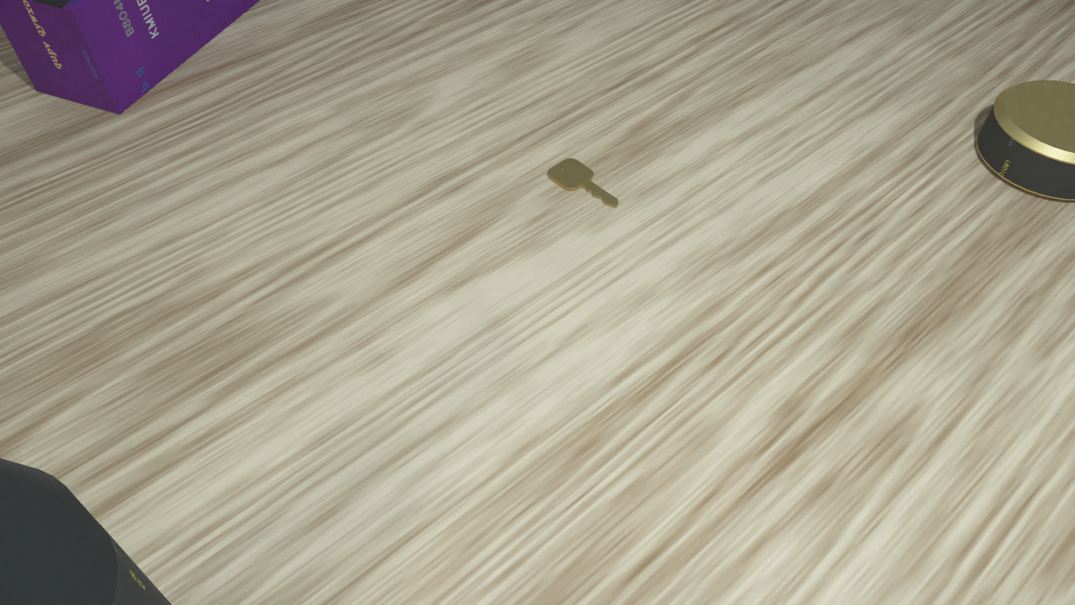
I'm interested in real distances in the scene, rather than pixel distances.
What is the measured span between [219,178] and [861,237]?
1.291ft

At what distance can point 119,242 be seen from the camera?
47.2 centimetres

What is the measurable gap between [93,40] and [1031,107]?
1.934ft

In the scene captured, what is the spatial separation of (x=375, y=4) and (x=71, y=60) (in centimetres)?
22.6

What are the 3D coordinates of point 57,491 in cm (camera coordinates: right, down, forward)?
(-12.4, 4.9, 21.0)

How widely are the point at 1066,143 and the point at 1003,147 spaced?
0.105ft

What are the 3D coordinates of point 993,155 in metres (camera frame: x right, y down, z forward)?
(0.285, -0.092, 0.508)

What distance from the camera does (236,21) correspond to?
63.2cm

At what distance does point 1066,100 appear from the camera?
20.04 inches

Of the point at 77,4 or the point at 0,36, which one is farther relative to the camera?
the point at 0,36

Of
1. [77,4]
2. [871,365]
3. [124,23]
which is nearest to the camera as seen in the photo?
[871,365]

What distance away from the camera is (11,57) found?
0.598m

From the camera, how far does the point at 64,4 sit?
1.633 ft

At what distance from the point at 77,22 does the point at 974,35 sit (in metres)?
0.631

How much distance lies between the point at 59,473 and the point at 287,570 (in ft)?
0.403

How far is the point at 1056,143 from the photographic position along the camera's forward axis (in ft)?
1.577

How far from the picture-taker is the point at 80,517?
0.210 m

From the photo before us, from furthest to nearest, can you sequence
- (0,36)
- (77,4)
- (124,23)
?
(0,36)
(124,23)
(77,4)

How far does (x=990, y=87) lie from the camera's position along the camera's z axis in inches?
22.78

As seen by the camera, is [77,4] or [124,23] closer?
[77,4]

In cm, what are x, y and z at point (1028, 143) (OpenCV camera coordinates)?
(29.3, -9.5, 48.5)

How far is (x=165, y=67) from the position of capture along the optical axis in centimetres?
57.8

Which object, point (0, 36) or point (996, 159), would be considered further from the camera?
point (0, 36)
